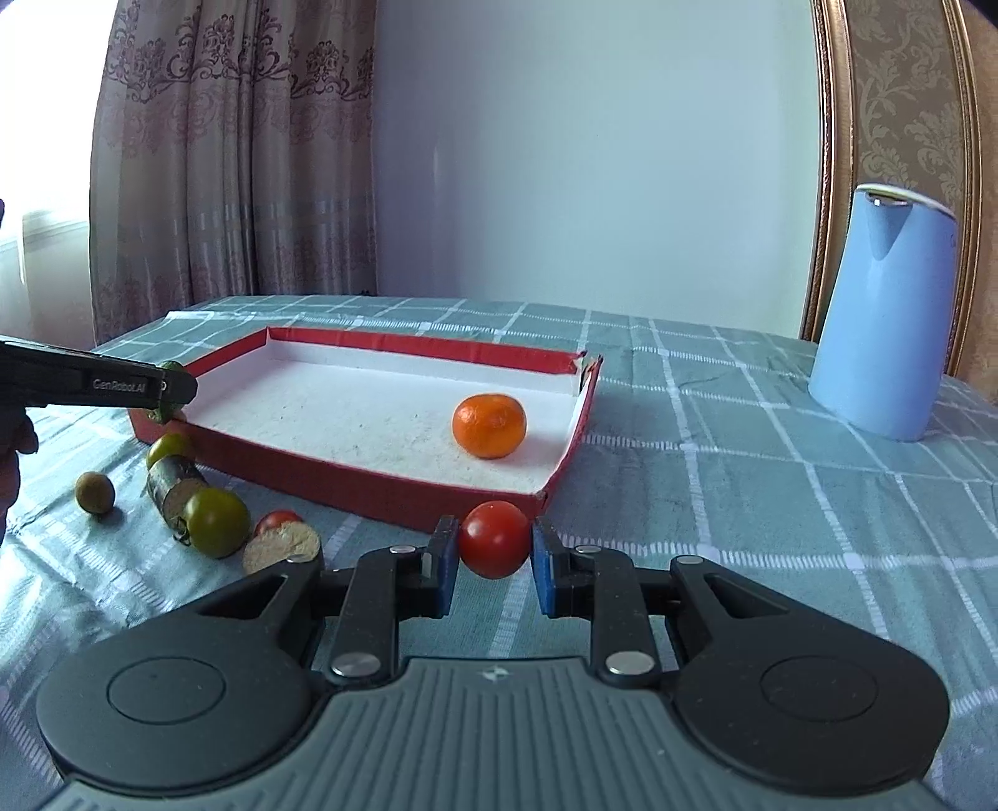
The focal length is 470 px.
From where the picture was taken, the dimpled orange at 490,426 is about 27.4 cm away.
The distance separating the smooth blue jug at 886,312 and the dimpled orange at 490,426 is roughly 36.7 cm.
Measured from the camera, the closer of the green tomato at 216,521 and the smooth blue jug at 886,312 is the green tomato.
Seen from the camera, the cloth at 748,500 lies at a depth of 24.6 cm.
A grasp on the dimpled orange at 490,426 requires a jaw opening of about 4.5 cm.
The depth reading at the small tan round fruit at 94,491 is 20.1 cm.
